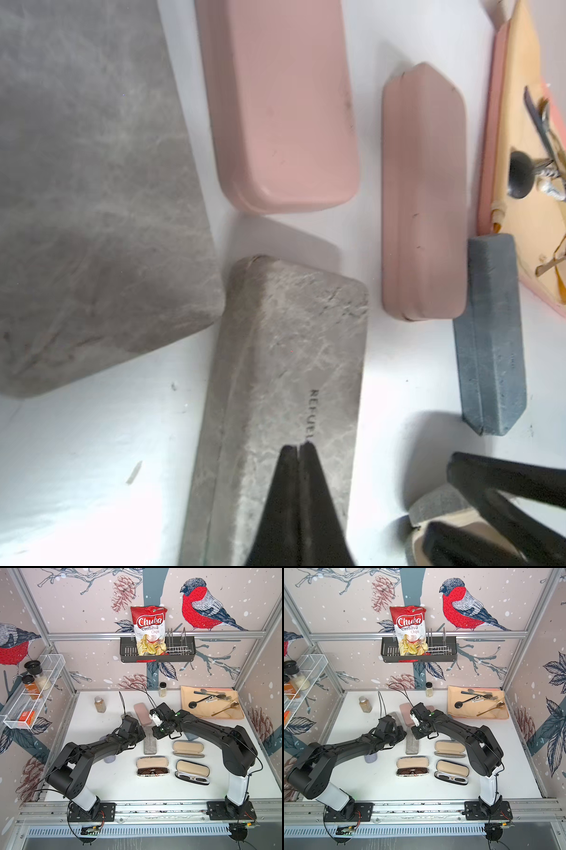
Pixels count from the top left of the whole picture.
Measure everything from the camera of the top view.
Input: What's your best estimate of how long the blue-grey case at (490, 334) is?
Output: 15.8 centimetres.
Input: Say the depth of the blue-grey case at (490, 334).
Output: 26.4 centimetres.
